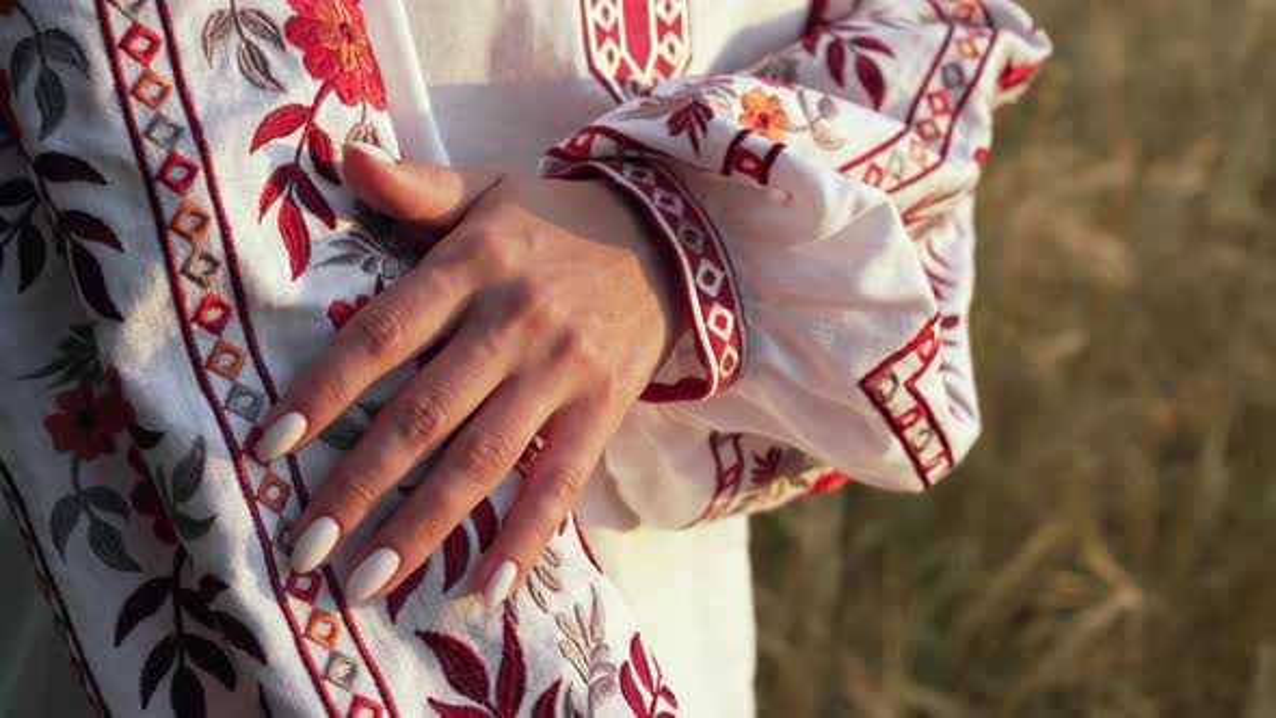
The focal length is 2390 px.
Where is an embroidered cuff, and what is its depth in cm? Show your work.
Location: (693, 273)
Endpoints: (641, 163), (727, 386)
Apparent size = √((727 - 641)² + (386 - 163)²) = 239 px
Actual size ≈ 8.8 cm
Distance from the camera = focal length · actual size / apparent size = 2390 · 8.8 / 239 = 88.0 cm
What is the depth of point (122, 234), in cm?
74.4
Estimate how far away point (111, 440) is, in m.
0.783
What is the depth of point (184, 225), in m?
0.748
